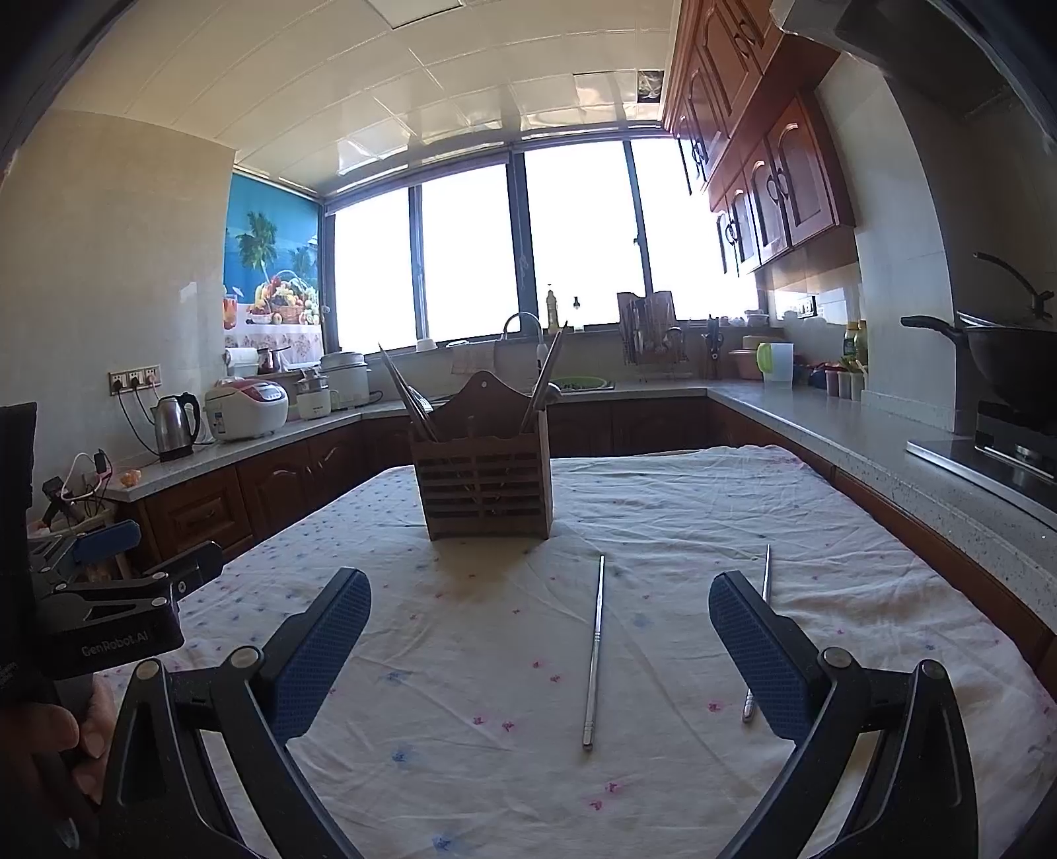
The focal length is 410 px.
I'm curious how wide the slatted wooden holder is. A rough figure will do. Say it as you would aloud. -> one hundred fifty-two millimetres
In this picture, how far from the camera is the slatted wooden holder? A rough figure will do. Say it as you would aloud. -> four hundred thirty-four millimetres
How far from the camera would you say the metal chopstick seen at (592, 678) is? A rough figure will do. Say it as you would aloud. -> two hundred twenty-one millimetres
